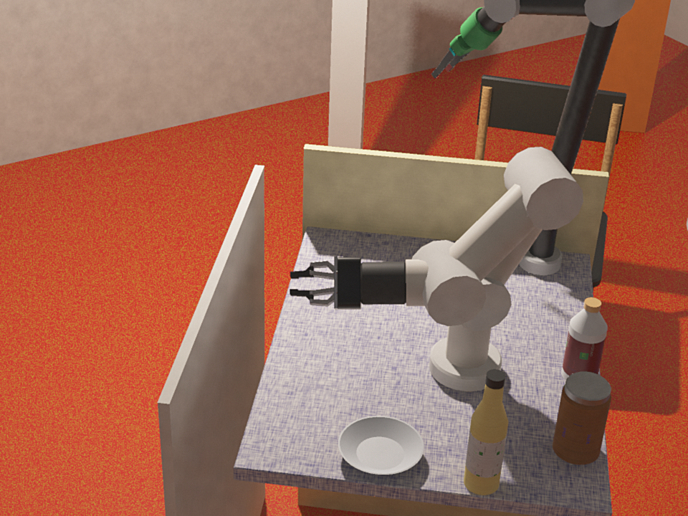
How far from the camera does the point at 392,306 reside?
2.362 meters

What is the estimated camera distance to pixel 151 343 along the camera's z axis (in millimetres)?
3657

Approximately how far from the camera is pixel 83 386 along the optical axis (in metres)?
3.469

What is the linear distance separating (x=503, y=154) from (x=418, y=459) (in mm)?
3013

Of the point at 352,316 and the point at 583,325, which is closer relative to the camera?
the point at 583,325

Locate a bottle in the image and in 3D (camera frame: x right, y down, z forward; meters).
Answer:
[487,438], at (0.230, 0.289, 1.850)

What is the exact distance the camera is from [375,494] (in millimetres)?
1943

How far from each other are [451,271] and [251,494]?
118.1cm

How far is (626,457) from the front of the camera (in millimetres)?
3290

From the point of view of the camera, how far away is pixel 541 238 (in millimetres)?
2443

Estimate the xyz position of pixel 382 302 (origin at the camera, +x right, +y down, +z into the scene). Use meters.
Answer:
(0.065, 0.076, 1.968)

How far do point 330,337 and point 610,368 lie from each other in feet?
5.351

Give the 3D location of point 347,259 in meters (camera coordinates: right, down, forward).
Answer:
(0.006, 0.003, 1.976)

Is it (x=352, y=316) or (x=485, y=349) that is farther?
(x=352, y=316)

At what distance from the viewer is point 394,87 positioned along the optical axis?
17.498ft

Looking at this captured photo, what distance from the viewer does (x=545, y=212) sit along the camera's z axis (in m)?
1.966

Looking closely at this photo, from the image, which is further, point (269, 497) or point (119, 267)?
point (119, 267)

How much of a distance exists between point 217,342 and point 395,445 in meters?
0.435
